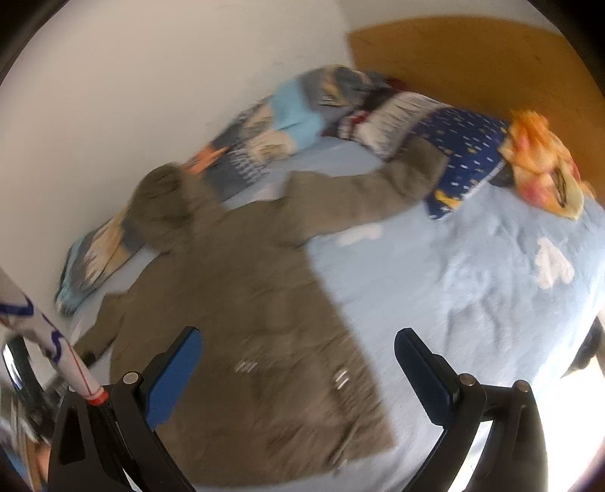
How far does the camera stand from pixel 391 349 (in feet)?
0.820

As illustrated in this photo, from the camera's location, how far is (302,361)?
249 mm

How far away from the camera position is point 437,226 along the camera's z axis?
1.080 feet

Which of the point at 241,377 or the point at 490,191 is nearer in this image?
the point at 241,377

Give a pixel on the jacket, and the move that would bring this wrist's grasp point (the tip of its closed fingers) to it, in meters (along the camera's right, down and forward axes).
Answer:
(242,288), offset (-0.096, 0.008, 0.244)

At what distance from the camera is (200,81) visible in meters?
0.770

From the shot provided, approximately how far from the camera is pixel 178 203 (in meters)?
0.614

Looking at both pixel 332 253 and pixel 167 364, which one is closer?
pixel 167 364

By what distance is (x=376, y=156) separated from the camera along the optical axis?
0.531 meters

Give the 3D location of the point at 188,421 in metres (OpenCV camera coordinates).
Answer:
(-0.167, 0.240, 0.255)

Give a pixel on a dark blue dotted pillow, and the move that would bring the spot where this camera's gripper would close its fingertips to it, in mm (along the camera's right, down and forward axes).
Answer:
[465,151], offset (329, -253, 206)

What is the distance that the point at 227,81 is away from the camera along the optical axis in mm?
814

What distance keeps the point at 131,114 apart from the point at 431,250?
1314mm

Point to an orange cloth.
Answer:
[545,155]

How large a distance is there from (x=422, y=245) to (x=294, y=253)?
20.7 cm

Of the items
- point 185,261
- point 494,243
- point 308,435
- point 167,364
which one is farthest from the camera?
point 185,261

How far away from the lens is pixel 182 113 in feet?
2.769

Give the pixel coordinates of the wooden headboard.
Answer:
[473, 68]

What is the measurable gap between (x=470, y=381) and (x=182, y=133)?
1.258 meters

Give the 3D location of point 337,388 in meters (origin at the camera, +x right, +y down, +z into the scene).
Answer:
(0.040, 0.134, 0.215)

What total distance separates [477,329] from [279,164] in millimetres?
683
